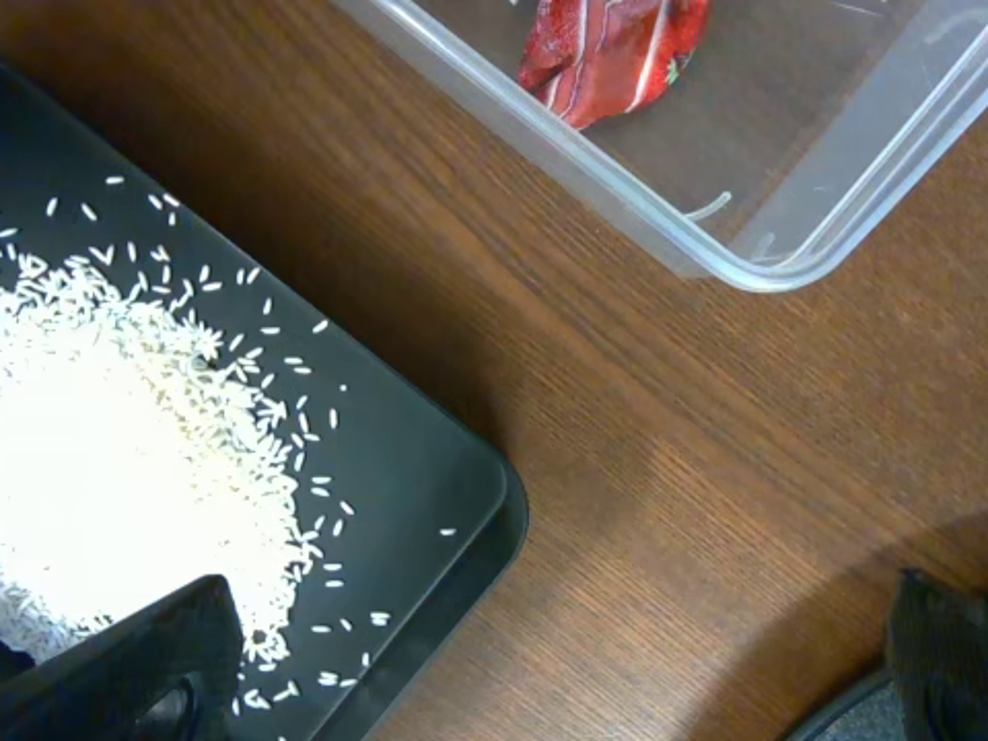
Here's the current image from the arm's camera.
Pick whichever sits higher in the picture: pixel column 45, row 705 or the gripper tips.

The gripper tips.

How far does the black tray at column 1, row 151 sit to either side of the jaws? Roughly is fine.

Left 8 inches.

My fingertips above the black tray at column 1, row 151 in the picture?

No.

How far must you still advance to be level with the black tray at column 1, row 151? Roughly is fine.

7 inches.

